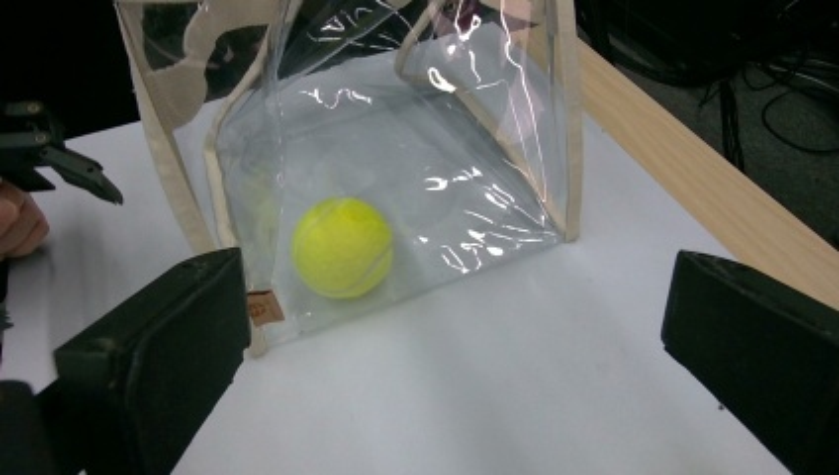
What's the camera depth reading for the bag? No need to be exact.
From where the picture was taken, the bag is about 39 cm away.

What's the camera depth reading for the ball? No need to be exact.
From where the picture was taken, the ball is about 26 cm away.

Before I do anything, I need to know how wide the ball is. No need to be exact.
Width-wise, the ball comes in at 6 cm.

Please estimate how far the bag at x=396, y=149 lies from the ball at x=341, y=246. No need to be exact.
A straight line from the bag to the ball would be 16 cm long.

